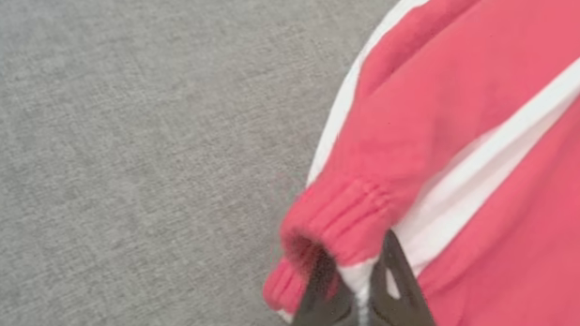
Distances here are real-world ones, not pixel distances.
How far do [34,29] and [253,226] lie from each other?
0.327 feet

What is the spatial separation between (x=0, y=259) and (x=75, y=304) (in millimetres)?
24

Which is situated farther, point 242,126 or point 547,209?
point 242,126

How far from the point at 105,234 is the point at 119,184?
0.056 feet

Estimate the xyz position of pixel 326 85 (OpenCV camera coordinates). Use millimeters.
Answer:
(15, -32, 194)

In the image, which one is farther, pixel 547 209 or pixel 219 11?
pixel 219 11

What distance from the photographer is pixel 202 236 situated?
0.158 m

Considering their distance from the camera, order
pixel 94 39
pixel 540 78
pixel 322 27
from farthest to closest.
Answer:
pixel 322 27
pixel 94 39
pixel 540 78

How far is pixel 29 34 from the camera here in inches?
6.68

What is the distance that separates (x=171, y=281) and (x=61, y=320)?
3.1 centimetres

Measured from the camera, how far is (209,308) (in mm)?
150

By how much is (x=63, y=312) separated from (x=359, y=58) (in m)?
0.145

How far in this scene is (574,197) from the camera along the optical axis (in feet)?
0.495

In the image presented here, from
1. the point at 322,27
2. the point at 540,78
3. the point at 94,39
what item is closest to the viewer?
the point at 540,78

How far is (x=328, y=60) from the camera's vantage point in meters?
0.200

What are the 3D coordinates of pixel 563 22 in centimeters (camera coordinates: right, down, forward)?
(8.5, -4.5, 13.5)

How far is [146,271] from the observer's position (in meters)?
0.149

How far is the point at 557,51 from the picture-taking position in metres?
0.131

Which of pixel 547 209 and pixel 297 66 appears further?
pixel 297 66

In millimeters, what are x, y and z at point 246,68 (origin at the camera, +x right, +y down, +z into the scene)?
(-16, -36, 187)

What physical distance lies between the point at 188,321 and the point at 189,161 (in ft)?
0.177

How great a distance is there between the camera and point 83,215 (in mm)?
150

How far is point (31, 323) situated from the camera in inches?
5.35
